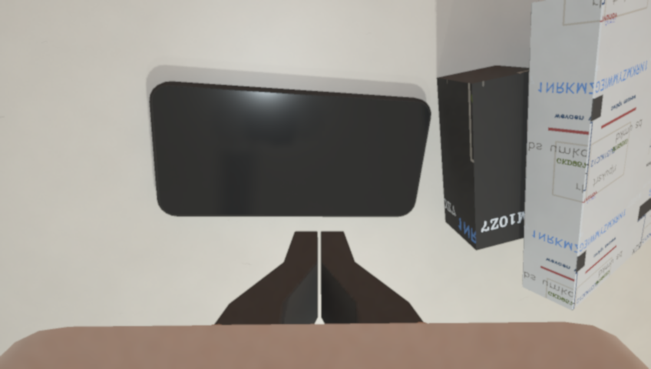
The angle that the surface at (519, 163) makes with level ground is 0 deg.
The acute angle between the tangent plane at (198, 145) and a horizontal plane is 0 deg.
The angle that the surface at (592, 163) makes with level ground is 22 deg.
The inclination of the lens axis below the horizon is 67 deg.
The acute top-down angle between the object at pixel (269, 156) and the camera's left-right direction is 5 deg.
